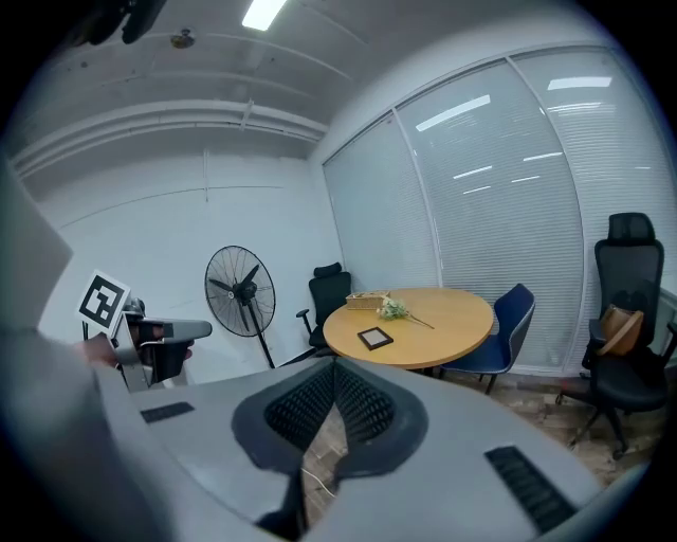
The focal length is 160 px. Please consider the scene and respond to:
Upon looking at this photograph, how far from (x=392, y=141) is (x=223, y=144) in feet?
5.934

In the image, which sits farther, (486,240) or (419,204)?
(419,204)

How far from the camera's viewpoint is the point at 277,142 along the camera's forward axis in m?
1.686

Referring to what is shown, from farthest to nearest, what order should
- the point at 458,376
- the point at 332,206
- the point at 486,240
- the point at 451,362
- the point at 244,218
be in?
the point at 332,206 > the point at 244,218 > the point at 458,376 > the point at 486,240 > the point at 451,362

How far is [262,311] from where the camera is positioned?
1.265 meters

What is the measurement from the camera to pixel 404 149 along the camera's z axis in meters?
1.080

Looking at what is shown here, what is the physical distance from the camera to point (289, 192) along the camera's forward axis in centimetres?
177.1

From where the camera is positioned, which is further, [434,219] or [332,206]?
[332,206]

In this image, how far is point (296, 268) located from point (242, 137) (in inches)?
70.04

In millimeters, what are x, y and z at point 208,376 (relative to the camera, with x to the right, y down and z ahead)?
(-1247, 972, 1120)

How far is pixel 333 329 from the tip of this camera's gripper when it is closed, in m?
0.801

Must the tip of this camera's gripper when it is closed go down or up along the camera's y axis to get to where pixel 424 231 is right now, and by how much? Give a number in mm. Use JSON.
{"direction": "up", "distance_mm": 401}

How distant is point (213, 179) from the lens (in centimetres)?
123.9

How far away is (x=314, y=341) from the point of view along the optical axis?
134.9 centimetres

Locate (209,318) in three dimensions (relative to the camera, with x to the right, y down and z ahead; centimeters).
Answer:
(-119.6, 40.1, 121.7)

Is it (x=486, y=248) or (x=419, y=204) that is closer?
(x=486, y=248)

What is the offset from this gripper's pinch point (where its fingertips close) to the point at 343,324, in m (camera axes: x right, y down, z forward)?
(0.030, 0.236, 0.798)

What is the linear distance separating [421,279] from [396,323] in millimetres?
689

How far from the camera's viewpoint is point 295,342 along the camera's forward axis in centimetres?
173.8

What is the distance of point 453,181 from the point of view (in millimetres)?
904

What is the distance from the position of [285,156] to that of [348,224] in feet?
4.194

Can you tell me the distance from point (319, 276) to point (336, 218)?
729 millimetres

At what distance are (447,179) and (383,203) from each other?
1.927ft

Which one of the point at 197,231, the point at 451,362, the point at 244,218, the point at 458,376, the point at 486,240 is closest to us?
the point at 451,362

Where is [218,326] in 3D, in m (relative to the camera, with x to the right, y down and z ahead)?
(-1.134, 0.487, 1.254)

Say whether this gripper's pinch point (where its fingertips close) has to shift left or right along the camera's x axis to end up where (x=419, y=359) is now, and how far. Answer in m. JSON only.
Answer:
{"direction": "right", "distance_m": 0.279}

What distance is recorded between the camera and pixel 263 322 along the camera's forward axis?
122.5 cm
